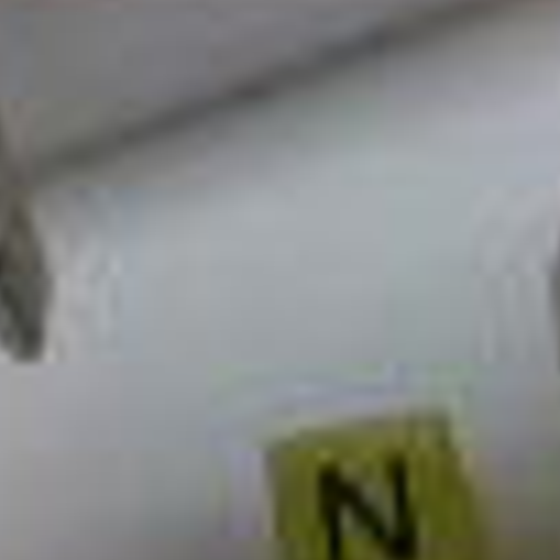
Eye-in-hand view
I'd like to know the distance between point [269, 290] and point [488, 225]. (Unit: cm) 5 centimetres.
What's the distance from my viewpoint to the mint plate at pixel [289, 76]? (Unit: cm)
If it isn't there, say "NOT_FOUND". NOT_FOUND
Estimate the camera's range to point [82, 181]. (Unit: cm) 29 centimetres.
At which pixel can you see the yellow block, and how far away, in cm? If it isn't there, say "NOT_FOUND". [378, 521], 20 centimetres
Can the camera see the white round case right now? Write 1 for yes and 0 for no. 0
